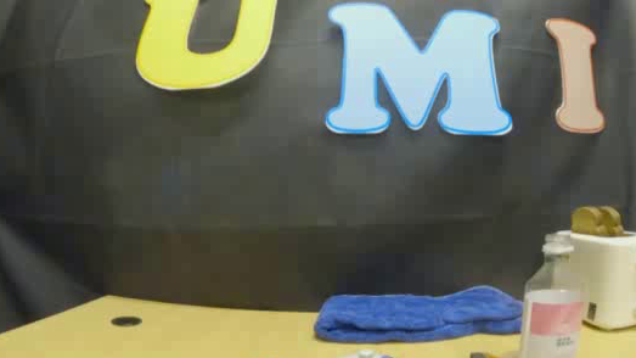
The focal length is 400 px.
Determine whether the spot at (497,350) is positioned at a distance of less than 100cm from the camera. Return a boolean.
Answer: true
Depth estimate for the spot at (499,341), please.
Answer: 49.1cm
how far away is the spot at (383,144) from the spot at (285,115)
Answer: 20.2cm
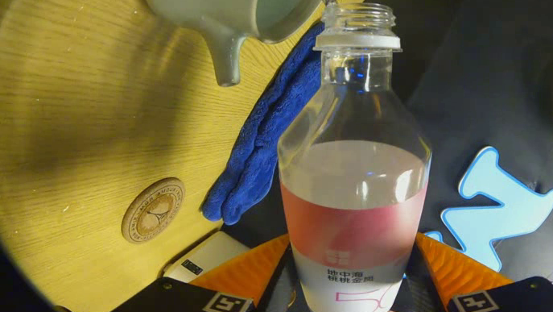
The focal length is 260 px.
Determine whether the spot at (422,239) is positioned at a distance of less than 20cm from the camera. Return a boolean.
Answer: true
Depth estimate for the round coaster located at (153,210), please.
Answer: 20.9cm
how far away is the spot at (169,110) from the round coaster located at (153,210)
Answer: 10.6cm
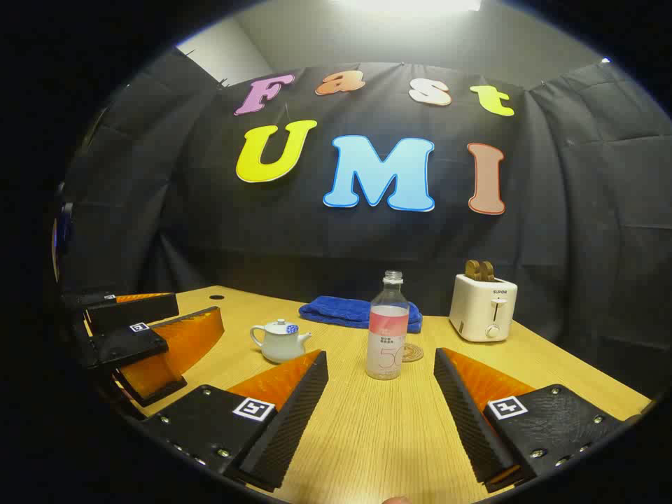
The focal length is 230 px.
Determine whether the spot at (425,330) is positioned at a distance of less than 31cm from the camera. Return a boolean.
Answer: false
Depth estimate for the folded blue towel located at (351,313), please.
Answer: 51.9cm
how far away is the folded blue towel located at (351,313) from the spot at (339,167)
Answer: 48.7cm
